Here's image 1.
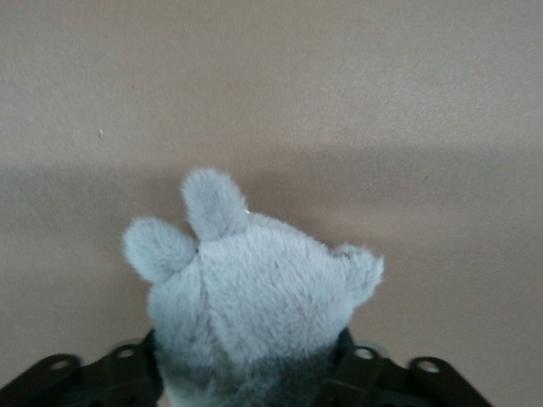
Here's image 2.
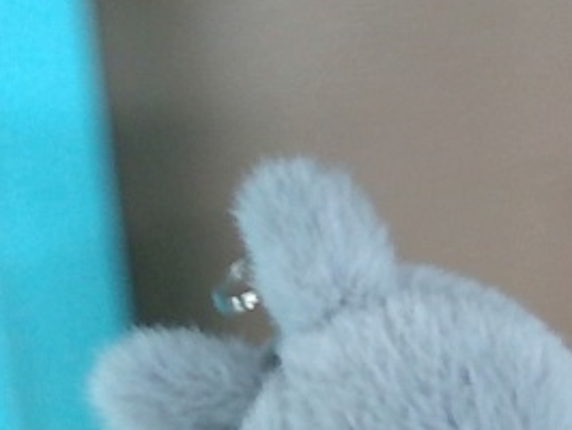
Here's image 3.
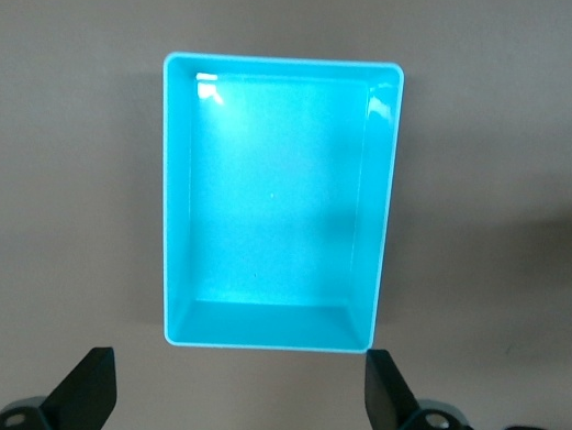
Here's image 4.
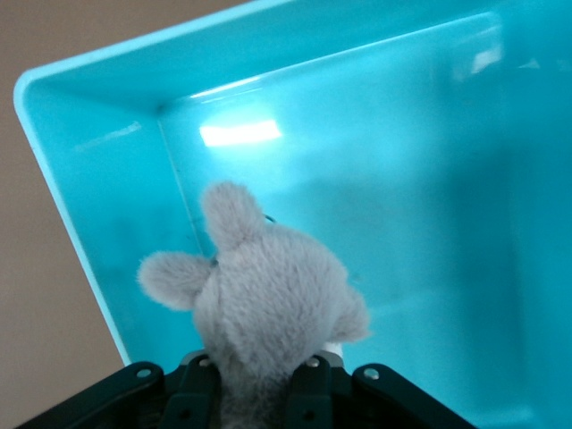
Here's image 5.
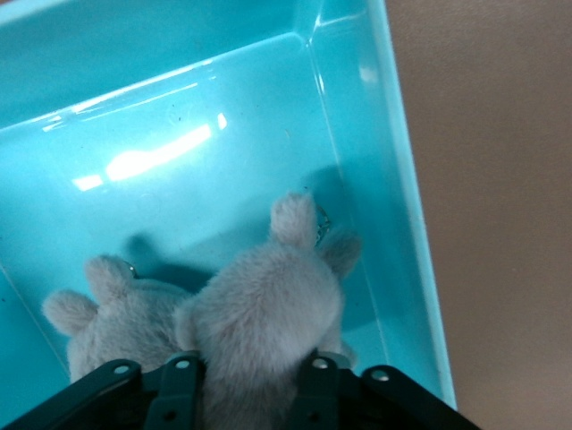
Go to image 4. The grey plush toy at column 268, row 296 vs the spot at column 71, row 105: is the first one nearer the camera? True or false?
True
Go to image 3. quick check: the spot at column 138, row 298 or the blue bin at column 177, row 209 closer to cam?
The blue bin at column 177, row 209
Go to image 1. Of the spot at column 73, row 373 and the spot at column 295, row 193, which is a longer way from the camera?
The spot at column 295, row 193
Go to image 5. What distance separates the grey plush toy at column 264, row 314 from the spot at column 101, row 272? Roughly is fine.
121 millimeters
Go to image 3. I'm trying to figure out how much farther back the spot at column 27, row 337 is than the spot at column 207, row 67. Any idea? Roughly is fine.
108 millimeters
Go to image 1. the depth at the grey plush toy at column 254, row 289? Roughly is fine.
117 millimeters
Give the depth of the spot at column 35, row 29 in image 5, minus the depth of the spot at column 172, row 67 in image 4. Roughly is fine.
-66 millimeters
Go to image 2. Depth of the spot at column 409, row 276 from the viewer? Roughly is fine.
141 millimeters
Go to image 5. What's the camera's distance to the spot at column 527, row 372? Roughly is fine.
244 millimeters
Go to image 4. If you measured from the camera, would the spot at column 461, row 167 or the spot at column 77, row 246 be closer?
The spot at column 77, row 246
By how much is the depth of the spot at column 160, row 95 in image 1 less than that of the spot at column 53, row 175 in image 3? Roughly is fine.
389 millimeters
